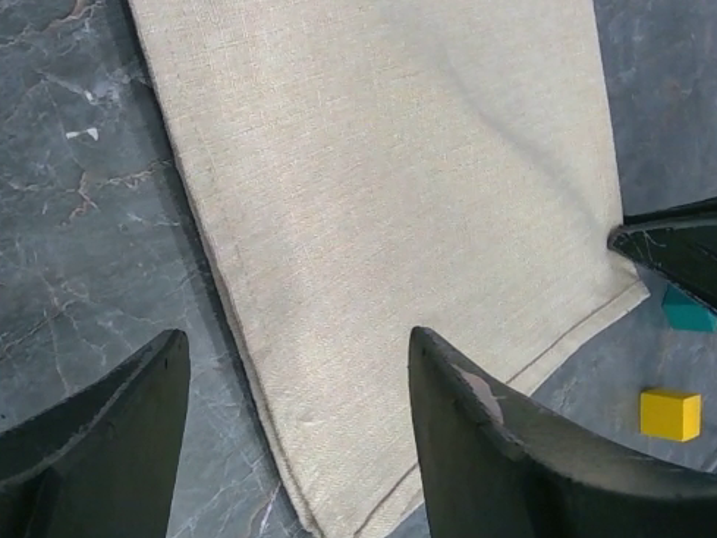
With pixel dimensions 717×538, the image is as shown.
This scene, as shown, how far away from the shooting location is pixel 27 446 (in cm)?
7.9

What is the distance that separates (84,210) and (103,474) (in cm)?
10.7

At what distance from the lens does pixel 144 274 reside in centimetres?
18.3

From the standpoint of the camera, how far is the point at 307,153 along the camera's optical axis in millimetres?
224

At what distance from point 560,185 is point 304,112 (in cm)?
16.9

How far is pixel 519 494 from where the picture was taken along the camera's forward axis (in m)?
0.07

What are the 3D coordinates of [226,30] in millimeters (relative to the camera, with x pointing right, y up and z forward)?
(-43, 77, 201)

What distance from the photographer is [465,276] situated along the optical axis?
28.6 centimetres

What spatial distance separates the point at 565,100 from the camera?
1.112 ft

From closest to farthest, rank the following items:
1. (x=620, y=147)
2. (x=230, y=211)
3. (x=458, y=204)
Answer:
(x=230, y=211) < (x=458, y=204) < (x=620, y=147)

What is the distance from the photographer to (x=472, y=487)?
9.4 centimetres

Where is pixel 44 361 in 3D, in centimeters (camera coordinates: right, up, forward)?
(-8.5, -2.5, 16.4)

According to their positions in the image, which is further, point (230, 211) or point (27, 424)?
point (230, 211)

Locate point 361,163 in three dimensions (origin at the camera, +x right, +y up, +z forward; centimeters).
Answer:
(0.1, 4.0, 24.2)

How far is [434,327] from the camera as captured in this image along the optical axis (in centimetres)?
27.3

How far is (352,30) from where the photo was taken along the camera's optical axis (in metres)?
0.24

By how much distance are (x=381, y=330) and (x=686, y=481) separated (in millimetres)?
186

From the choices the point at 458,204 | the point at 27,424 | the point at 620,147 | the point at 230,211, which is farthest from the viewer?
the point at 620,147

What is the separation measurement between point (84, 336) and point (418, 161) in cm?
15.0

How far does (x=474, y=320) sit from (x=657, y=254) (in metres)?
0.13

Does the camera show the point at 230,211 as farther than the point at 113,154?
Yes

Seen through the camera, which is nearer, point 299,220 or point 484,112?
point 299,220

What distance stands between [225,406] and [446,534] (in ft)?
0.35
